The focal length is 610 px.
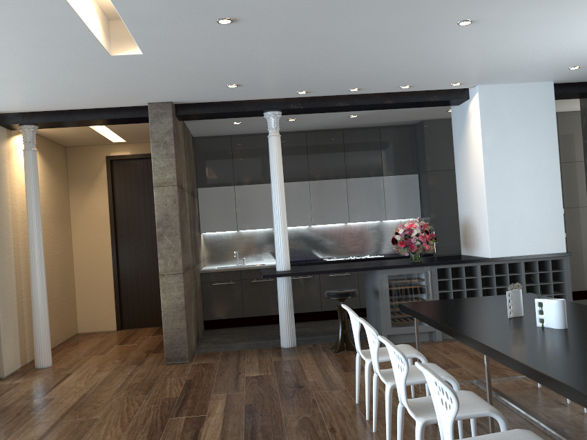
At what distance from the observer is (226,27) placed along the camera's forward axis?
4.61 m

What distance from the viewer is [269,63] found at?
5.67 m

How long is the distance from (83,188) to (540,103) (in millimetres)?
6834

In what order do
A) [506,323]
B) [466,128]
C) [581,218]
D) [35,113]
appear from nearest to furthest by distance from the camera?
[506,323], [35,113], [466,128], [581,218]

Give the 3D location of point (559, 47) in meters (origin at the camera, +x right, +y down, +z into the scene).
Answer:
(2.53, -1.64, 5.85)

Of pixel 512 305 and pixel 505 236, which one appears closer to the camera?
pixel 512 305

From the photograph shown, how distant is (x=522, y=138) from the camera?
7310mm

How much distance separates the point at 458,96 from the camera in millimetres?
7553

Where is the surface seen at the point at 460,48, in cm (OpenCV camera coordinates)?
(153, -158, 563)

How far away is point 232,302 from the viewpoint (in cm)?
928

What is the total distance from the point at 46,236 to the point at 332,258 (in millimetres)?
4336

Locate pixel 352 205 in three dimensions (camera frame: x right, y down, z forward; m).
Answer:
(0.95, -0.24, 9.85)

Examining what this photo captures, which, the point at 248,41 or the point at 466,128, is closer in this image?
the point at 248,41

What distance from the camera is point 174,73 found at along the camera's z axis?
19.0ft

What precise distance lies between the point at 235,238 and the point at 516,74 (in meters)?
5.10

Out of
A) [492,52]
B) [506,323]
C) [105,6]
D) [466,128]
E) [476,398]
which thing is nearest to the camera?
[476,398]

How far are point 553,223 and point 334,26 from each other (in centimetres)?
409

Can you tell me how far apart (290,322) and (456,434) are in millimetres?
3556

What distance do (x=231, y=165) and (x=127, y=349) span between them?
3.29 metres

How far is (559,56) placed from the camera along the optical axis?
20.2 feet

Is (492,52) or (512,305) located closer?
(512,305)

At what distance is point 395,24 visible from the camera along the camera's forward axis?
4.81m

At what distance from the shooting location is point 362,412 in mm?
4713
